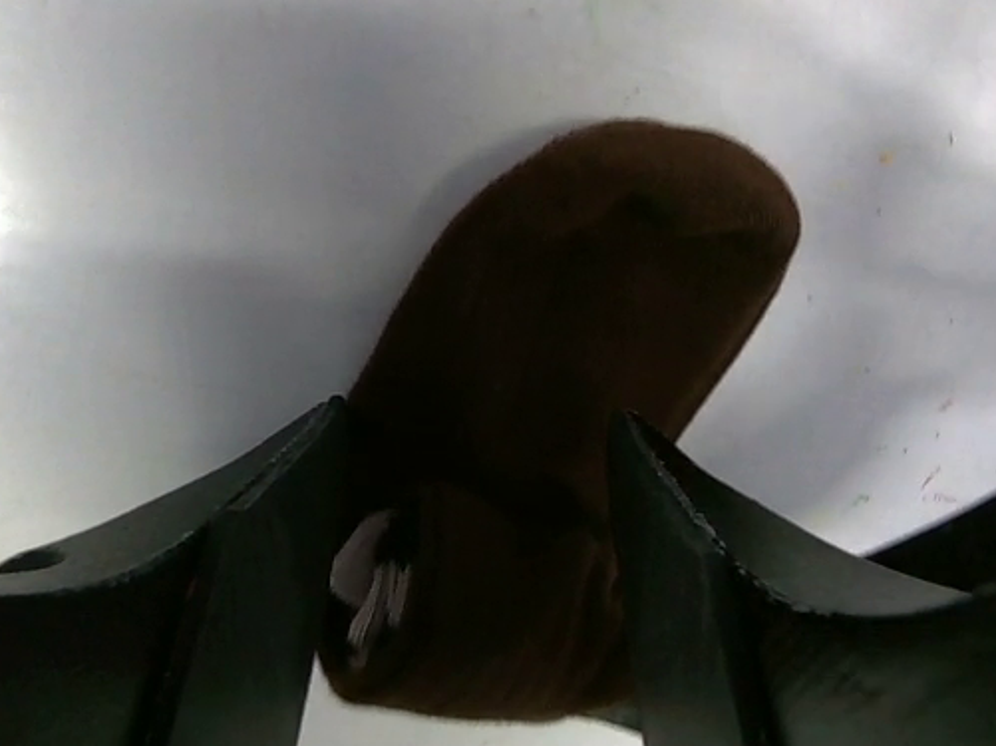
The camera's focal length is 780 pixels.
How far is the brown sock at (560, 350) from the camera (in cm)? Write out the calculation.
Physical size ≈ 12.2 cm
Edges: (427, 712), (645, 122)
Apparent size = √((645 − 427)² + (712 − 122)²) = 629 px
Depth = focal length × physical size ÷ apparent size = 780 × 12.2 ÷ 629 = 15.1 cm
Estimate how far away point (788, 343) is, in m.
0.199
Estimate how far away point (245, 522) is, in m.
0.092
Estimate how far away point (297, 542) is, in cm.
11.4
